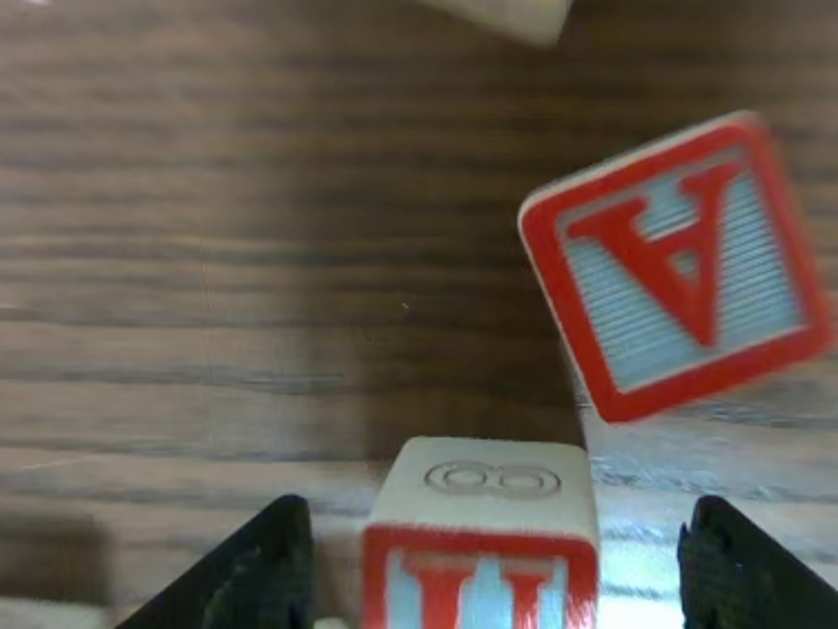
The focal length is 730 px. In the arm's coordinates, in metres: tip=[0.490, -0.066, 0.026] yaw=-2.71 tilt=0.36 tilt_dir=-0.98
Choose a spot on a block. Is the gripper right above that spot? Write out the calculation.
Block: at (482, 529)
Spot straight below the gripper: (484, 538)
Offset right in the image ~ 0.000 m
Offset up in the image ~ 0.004 m
Image right, in the arm's axes = (cos(yaw), sin(yaw)) = (cos(-2.71), sin(-2.71)) = (-0.908, -0.418)
Image up, in the arm's axes = (-sin(yaw), cos(yaw)) = (0.418, -0.908)
Move = offset right * image right + offset up * image up = 0.000 * (-0.908, -0.418) + 0.004 * (0.418, -0.908) = (0.002, -0.004) m
Target = tip + move = (0.490, -0.066) + (0.002, -0.004) = (0.492, -0.070) m
Distance to move = sqrt(0.002**2 + (-0.004)**2) = 0.004 m
Lined up (within 0.02 m)? 0.004 < 0.02, so yes
